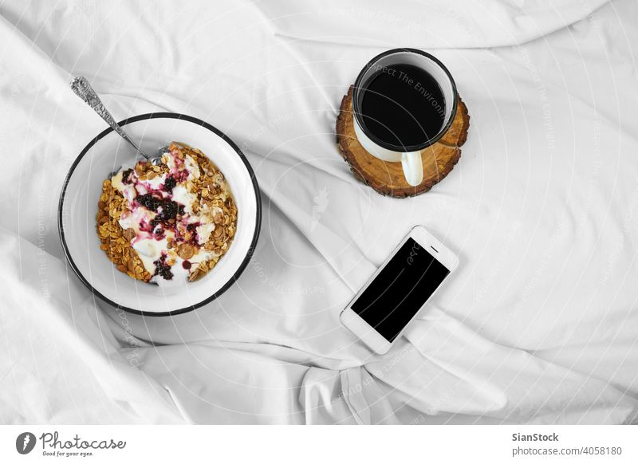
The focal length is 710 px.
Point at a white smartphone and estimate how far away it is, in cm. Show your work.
Position in the image: (399, 289)
Opposite edges: (359, 337), (439, 241)
Apparent size = √((439 - 359)² + (337 - 241)²) = 125 px
Physical size ≈ 13.9 cm
Distance from the camera = focal length · physical size / apparent size = 710 · 13.9 / 125 = 79.0 cm
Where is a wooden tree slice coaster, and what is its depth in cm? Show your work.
Position in the image: (394, 171)
Opposite edges: (341, 153), (459, 156)
Apparent size = √((459 - 341)² + (156 - 153)²) = 118 px
Physical size ≈ 12.8 cm
Distance from the camera = focal length · physical size / apparent size = 710 · 12.8 / 118 = 77.0 cm
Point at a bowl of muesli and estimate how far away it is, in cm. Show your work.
Position in the image: (159, 216)
Opposite edges: (76, 273), (244, 157)
Apparent size = √((244 - 76)² + (273 - 157)²) = 204 px
Physical size ≈ 21.2 cm
Distance from the camera = focal length · physical size / apparent size = 710 · 21.2 / 204 = 73.8 cm
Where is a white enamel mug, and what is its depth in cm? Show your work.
Position in the image: (394, 149)
Opposite edges: (405, 179), (411, 49)
Apparent size = √((411 - 405)² + (179 - 49)²) = 130 px
Physical size ≈ 13.2 cm
Distance from the camera = focal length · physical size / apparent size = 710 · 13.2 / 130 = 72.1 cm
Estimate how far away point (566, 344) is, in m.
0.795
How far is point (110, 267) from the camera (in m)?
0.734
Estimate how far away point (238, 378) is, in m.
0.770
